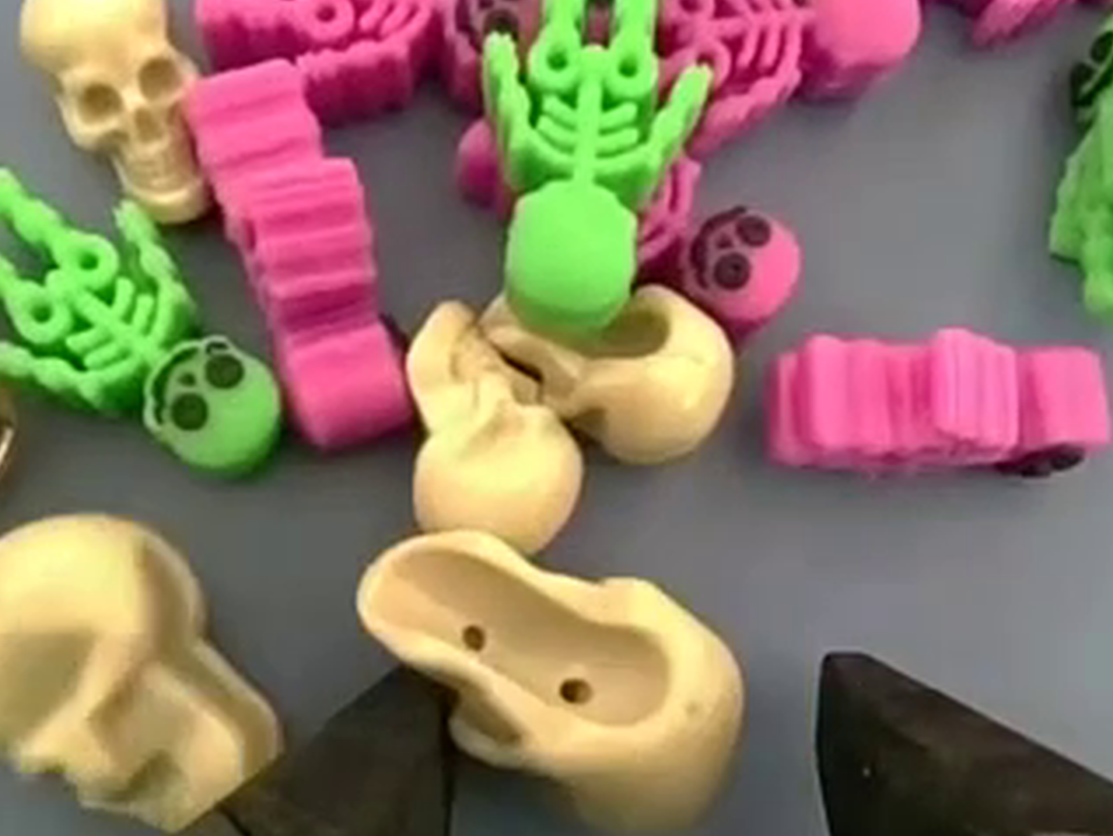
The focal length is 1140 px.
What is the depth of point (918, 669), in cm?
11.3
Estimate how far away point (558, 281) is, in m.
0.096
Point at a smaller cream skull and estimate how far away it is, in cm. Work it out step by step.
Pixel: (92, 12)
Edges: (63, 124), (191, 59)
Apparent size = √((191 − 63)² + (124 − 59)²) = 144 px
Physical size ≈ 1.3 cm
Distance from the camera = focal length × physical size / apparent size = 1140 × 1.3 / 144 = 10.3 cm
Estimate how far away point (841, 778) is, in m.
0.097
